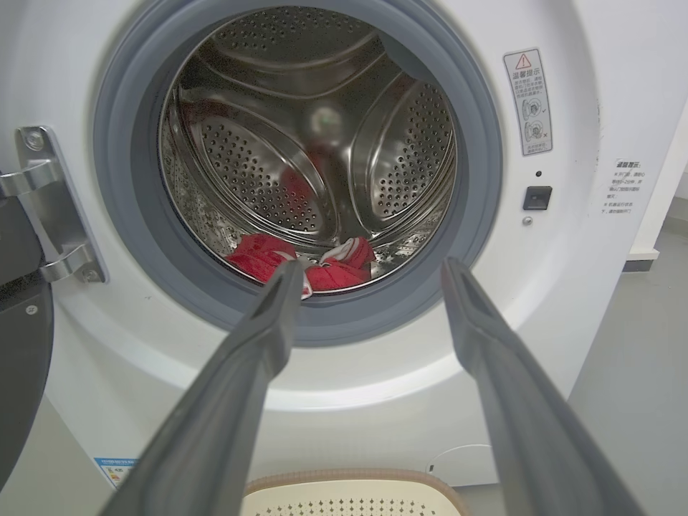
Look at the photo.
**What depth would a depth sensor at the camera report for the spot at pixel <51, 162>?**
290 mm.

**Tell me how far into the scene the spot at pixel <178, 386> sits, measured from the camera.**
395 mm.

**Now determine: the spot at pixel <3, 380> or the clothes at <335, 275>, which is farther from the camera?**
The clothes at <335, 275>.

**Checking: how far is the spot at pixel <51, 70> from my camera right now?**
260 mm.

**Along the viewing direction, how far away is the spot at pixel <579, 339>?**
354 mm.

